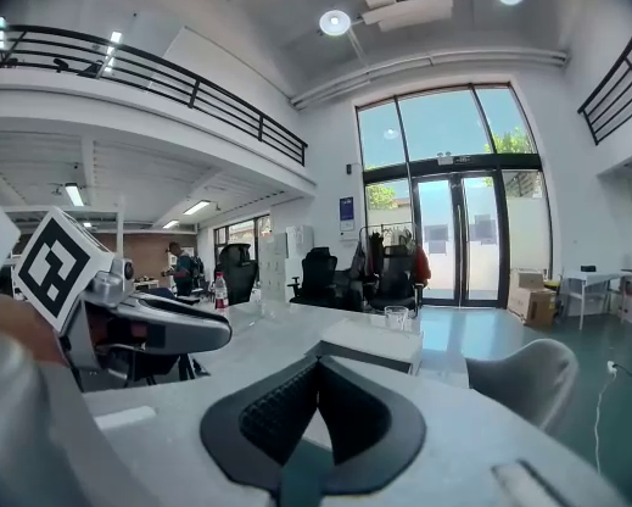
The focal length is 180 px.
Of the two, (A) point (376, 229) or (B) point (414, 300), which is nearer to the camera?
(B) point (414, 300)

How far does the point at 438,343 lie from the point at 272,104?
5003 mm

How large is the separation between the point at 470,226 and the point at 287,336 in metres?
3.504

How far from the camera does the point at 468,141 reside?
2526 millimetres

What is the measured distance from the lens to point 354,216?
3.465m

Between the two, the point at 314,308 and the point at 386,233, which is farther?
the point at 386,233

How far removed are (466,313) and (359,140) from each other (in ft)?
12.738

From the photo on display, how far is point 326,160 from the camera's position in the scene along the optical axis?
3.788 m

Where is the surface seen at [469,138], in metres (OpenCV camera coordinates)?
(2.790, -2.190, 2.506)

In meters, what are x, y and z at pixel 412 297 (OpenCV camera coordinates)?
(1.126, 0.512, 1.958)

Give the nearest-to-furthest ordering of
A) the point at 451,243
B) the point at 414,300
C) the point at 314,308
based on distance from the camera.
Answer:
the point at 314,308 < the point at 414,300 < the point at 451,243

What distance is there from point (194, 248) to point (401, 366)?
7.233 meters

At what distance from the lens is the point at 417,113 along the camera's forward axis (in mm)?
3014

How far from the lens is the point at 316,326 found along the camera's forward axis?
73.5 cm

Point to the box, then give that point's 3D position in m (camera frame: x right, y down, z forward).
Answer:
(375, 347), at (0.134, 0.212, 0.371)

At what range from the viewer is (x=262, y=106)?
3.081m

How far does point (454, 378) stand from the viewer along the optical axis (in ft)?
1.006

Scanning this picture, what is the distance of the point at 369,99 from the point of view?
3.400 meters
